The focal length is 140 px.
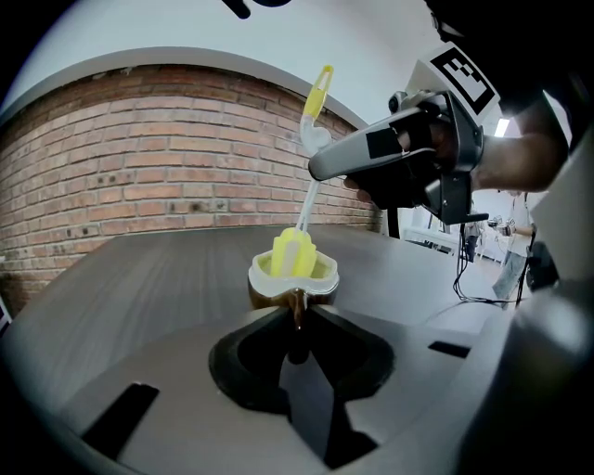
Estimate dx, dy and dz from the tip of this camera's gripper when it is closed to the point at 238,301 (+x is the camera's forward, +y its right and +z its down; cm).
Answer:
(5.9, -8.5, 3.5)

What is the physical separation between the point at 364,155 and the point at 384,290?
222mm

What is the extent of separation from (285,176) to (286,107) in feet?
1.154

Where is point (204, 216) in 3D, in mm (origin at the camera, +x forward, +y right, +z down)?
(481, -355, -77)

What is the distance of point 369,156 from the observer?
89 mm

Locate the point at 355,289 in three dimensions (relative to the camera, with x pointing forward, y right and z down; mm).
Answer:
(214, 99, 90)

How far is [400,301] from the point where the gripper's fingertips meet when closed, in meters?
0.180

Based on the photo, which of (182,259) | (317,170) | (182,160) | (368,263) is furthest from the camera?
(182,160)

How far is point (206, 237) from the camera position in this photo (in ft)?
1.333

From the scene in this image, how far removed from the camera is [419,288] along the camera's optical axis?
213 millimetres

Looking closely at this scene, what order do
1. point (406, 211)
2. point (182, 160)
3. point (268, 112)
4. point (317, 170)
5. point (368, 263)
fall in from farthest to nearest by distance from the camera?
point (406, 211), point (268, 112), point (182, 160), point (368, 263), point (317, 170)

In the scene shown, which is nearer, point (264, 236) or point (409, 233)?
point (264, 236)

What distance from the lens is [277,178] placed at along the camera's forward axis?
0.609 m

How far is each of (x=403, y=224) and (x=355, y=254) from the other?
1185mm

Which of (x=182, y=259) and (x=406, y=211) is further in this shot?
(x=406, y=211)

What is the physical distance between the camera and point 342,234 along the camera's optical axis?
609 millimetres

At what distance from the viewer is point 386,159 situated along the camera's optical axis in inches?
3.30

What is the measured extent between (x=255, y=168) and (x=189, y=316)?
0.568 m

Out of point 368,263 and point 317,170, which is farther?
point 368,263

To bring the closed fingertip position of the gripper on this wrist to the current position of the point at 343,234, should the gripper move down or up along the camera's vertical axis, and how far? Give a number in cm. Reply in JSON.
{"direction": "up", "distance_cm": 6.3}

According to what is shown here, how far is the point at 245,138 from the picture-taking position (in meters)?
0.484

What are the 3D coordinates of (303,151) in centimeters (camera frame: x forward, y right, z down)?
(64.4, 3.8, -43.1)

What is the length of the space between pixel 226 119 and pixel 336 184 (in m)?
0.673

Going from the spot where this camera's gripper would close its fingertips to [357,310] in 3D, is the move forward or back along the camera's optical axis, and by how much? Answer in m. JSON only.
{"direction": "forward", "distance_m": 0.058}

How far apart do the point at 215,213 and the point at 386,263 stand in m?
0.604

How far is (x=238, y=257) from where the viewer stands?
29.9 centimetres

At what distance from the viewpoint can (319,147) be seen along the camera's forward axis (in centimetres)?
10.9
